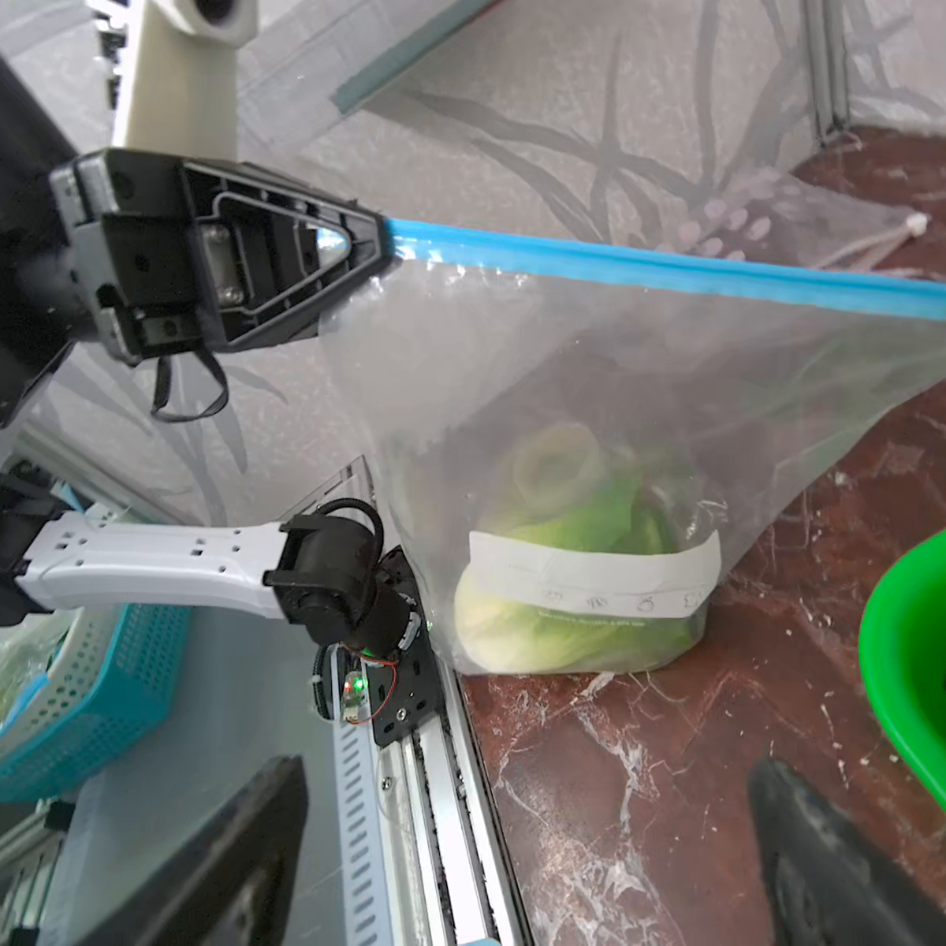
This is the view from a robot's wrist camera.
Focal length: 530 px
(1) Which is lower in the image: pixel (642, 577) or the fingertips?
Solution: The fingertips.
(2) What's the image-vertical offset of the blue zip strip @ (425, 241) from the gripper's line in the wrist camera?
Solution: Up by 7.3 cm.
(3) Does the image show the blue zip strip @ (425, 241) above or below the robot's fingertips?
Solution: Above.
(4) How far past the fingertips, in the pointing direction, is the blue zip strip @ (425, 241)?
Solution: Roughly 14.4 cm.
